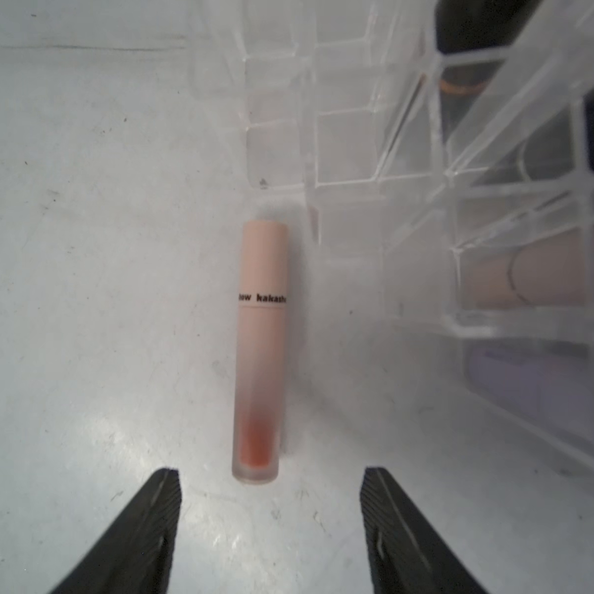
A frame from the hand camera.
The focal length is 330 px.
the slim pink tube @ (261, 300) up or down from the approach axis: up
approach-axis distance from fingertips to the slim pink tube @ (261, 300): 1.9 in
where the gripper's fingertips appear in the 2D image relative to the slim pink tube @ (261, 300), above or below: below
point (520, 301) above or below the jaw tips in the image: above
